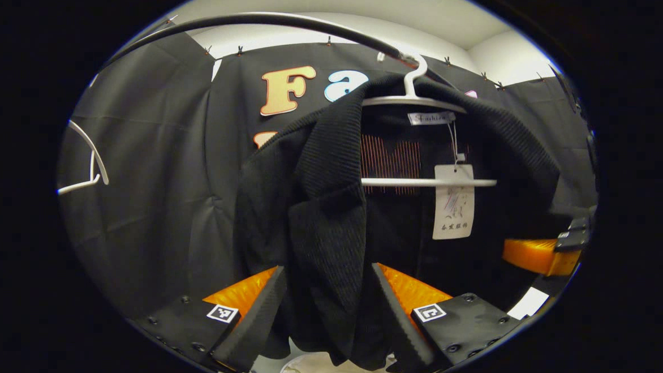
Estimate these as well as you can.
Query: How far does the camera sit from point 395,192, in centimetres?
Result: 16.4 centimeters
Query: How far does the camera sit from point 232,201, in centimetres?
Result: 81.1 centimeters
Query: How far does the camera sit from point 220,285, in centimetres?
Result: 69.4 centimeters
Query: How far does the camera sit from point 335,64, in centimetres?
Result: 76.7 centimeters
Query: How far does the camera sit from point 440,284, in centimetres?
Result: 15.3 centimeters
Query: How far does the camera sit from point 471,145, in centimetres?
Result: 13.2 centimeters
Query: Tell me how far into the scene point 453,221 sits, measured from the camera. (in centimetres)
Result: 14.4 centimeters
